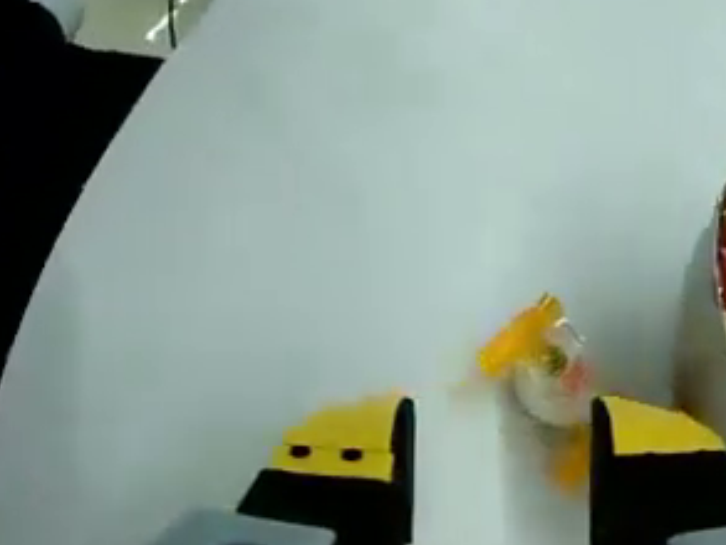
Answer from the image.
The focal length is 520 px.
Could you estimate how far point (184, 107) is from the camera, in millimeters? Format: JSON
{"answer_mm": 253}
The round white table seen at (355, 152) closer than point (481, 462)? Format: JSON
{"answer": false}
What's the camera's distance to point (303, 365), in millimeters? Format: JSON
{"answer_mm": 196}
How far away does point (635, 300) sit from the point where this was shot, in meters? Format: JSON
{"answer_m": 0.232}
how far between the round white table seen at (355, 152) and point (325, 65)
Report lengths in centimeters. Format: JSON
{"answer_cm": 7.1}
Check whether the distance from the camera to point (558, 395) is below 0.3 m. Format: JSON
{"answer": true}
